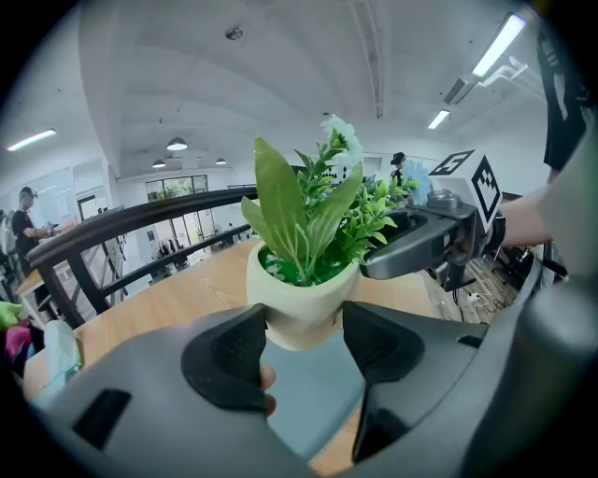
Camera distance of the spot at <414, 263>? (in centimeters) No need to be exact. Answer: 9 cm
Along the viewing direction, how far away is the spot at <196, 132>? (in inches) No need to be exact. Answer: 146 in
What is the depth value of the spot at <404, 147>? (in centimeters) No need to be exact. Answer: 371 cm
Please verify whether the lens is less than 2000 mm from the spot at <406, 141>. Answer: No
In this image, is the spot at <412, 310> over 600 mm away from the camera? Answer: No
